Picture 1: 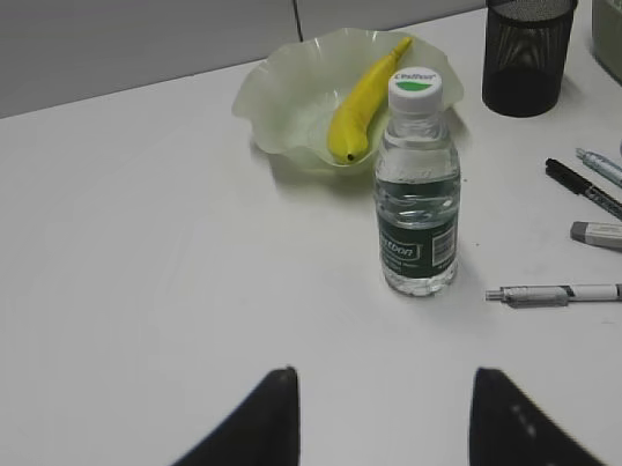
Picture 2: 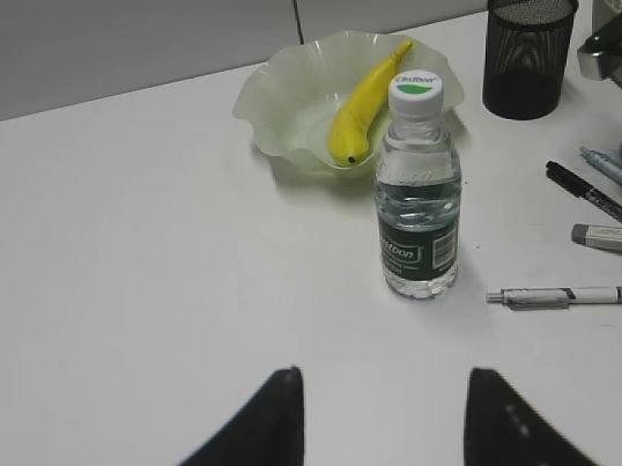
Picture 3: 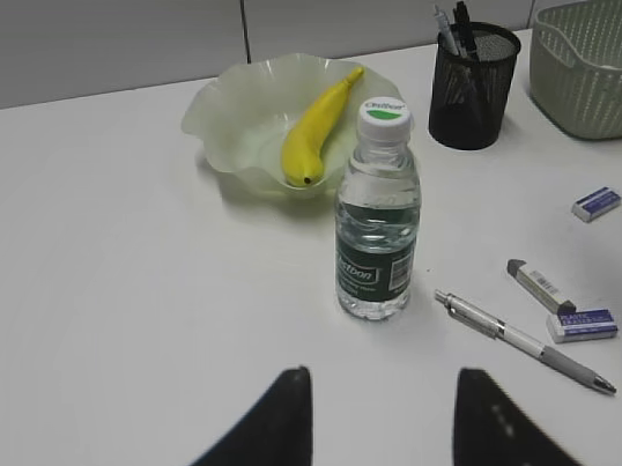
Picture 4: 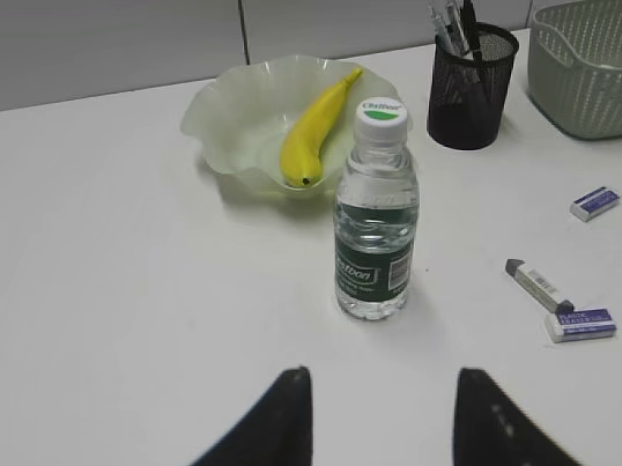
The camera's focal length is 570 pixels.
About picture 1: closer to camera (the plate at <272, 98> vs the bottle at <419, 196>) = the bottle
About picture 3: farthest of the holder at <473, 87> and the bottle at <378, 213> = the holder
